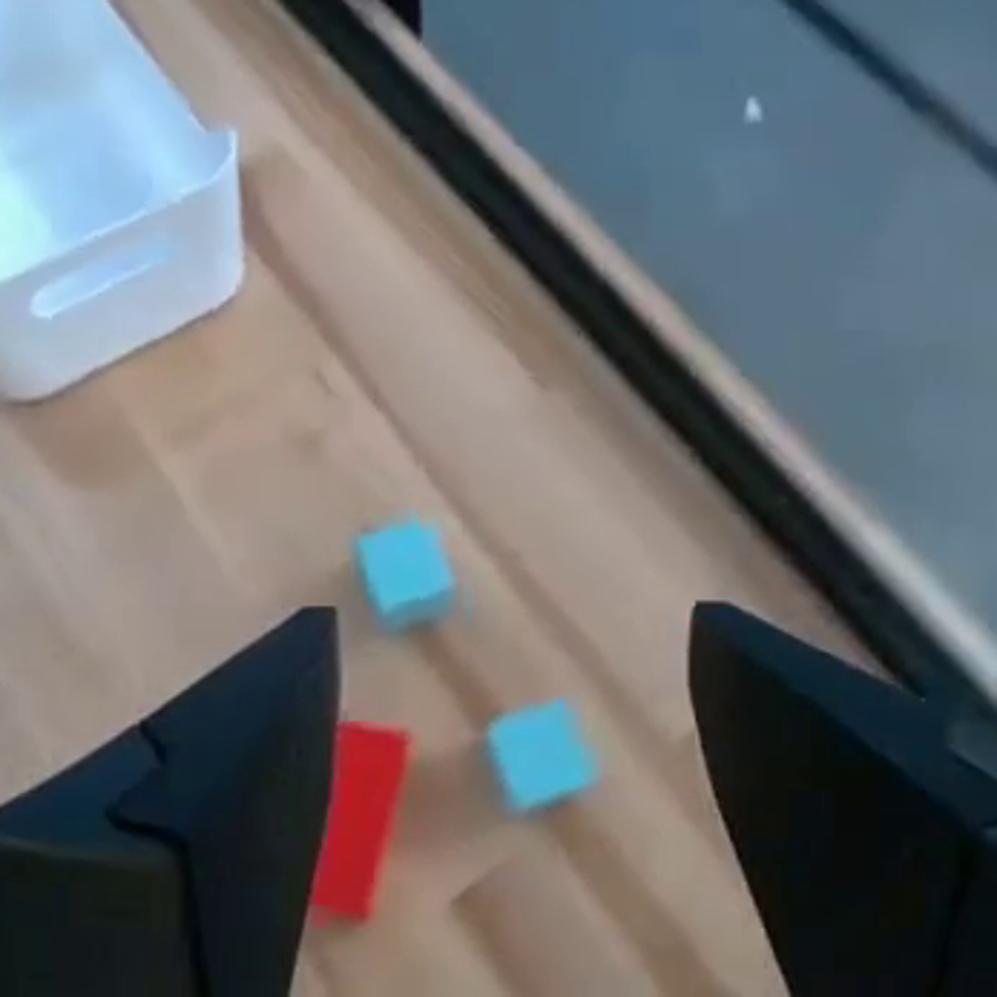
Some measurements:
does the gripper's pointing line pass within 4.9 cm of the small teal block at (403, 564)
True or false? False
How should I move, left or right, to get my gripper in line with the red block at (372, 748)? left
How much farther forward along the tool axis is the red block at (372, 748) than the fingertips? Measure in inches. 6.4
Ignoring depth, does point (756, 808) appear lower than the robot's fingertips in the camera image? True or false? True
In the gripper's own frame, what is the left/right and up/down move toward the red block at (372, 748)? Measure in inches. left by 1.3, then down by 5.4
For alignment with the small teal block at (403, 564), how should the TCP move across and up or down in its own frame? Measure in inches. left by 0.9, then down by 3.6
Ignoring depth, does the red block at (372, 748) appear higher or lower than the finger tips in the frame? Lower
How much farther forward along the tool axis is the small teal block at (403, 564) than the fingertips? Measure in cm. 21.1
